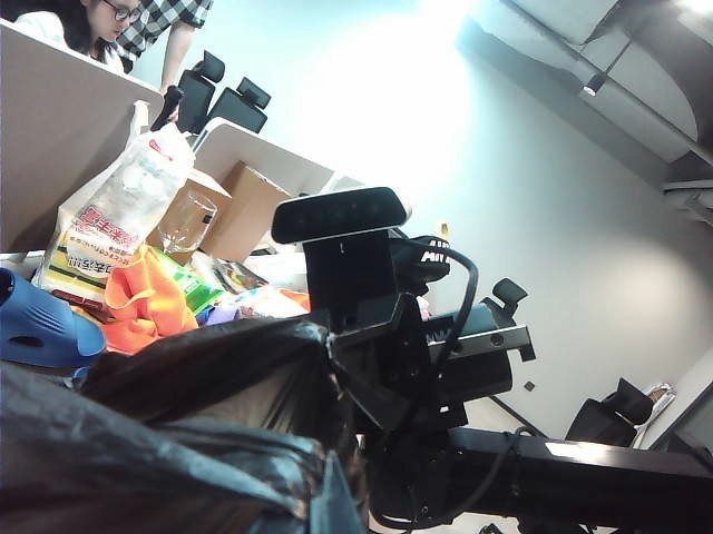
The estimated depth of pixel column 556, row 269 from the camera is 504 cm.
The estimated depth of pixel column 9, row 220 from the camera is 72 cm.
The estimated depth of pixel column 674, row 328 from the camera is 503 cm.
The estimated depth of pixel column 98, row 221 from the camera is 77 cm.
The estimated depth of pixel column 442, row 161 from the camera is 499 cm.
